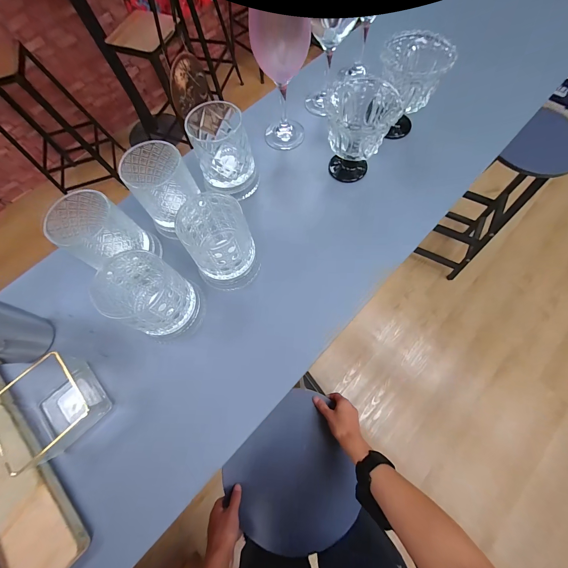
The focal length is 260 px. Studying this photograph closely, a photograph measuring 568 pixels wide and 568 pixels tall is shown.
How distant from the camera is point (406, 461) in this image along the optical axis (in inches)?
41.99

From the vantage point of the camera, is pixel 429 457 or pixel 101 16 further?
pixel 101 16

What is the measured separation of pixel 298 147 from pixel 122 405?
46.8cm

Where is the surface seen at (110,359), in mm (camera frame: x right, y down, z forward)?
(-221, 97, 329)

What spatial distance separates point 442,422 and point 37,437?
1365 mm

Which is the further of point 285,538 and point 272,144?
point 285,538

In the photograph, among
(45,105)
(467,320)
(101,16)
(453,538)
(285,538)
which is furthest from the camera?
(101,16)

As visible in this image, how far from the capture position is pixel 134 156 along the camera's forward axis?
1.081 feet

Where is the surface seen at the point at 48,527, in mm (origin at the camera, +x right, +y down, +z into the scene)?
(-231, 239, 252)

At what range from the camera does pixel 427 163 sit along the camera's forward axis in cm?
58.2

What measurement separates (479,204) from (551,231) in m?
0.482

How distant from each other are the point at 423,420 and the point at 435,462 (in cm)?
16.0

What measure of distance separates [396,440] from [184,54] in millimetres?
2101

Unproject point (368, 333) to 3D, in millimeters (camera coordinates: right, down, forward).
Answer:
(407, 239, 1234)

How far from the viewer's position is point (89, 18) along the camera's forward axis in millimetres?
1367

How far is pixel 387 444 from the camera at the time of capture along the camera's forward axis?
107.5 centimetres

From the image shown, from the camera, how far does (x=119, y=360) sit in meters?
0.329

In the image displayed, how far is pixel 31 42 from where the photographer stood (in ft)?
4.637

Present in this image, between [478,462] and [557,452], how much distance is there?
321 millimetres

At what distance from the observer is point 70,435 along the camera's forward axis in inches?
11.76

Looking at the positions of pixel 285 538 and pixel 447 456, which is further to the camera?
pixel 447 456

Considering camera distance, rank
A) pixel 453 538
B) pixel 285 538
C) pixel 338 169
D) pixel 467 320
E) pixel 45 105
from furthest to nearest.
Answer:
pixel 45 105 → pixel 467 320 → pixel 285 538 → pixel 338 169 → pixel 453 538

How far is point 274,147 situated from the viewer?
46.4cm
